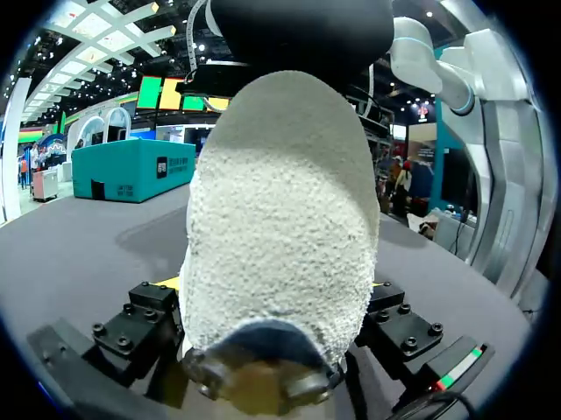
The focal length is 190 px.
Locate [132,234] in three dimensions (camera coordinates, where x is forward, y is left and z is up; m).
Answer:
(0.203, 0.194, -0.036)

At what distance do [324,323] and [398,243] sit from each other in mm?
290

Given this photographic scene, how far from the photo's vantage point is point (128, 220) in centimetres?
24.0

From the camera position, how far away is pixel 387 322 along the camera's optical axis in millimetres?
53

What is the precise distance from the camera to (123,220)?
23.9 centimetres

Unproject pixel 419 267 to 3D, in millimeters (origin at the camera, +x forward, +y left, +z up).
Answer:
(182, -197, -80)

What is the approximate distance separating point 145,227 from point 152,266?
10.8cm

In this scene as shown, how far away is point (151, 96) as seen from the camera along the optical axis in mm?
4099

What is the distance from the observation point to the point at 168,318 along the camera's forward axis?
0.062 meters

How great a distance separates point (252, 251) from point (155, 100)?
650.6cm

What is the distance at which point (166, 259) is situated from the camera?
0.547ft

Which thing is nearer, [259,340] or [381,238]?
[259,340]

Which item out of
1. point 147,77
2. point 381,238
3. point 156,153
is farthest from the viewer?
point 147,77

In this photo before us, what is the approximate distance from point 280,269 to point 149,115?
6.438 metres

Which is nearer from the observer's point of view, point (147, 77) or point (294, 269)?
point (294, 269)

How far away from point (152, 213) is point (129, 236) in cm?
10.1

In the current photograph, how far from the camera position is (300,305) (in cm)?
4.9

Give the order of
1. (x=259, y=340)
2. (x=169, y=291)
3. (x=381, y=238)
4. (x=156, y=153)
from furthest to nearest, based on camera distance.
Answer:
(x=156, y=153) → (x=381, y=238) → (x=169, y=291) → (x=259, y=340)

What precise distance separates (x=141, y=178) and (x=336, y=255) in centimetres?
41.6

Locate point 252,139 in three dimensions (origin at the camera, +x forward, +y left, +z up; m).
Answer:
(0.058, 0.007, 0.022)

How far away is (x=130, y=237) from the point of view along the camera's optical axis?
19.2 centimetres

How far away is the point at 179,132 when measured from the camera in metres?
4.682
